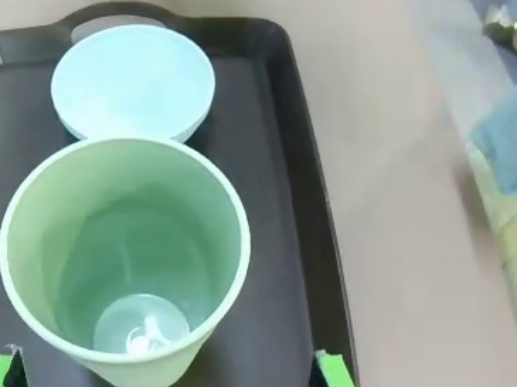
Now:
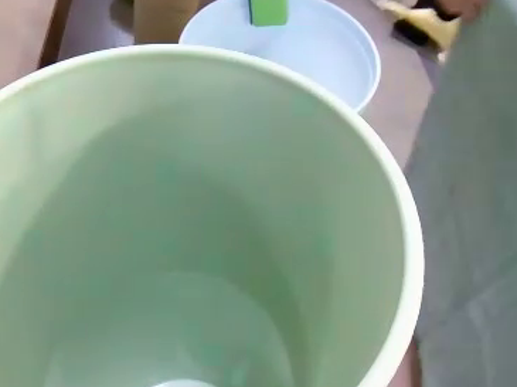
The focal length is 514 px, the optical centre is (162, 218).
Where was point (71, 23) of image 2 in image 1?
out of view
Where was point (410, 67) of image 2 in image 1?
out of view
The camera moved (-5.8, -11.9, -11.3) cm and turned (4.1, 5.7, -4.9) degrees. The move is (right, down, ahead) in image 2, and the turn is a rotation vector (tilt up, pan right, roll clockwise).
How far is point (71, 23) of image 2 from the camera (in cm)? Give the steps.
Same point in image 1: out of view, so can't triangulate
Depth by eye: about 70.1 cm
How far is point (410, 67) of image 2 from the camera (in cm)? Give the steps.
Same point in image 1: out of view, so can't triangulate
Depth by eye: about 218.6 cm
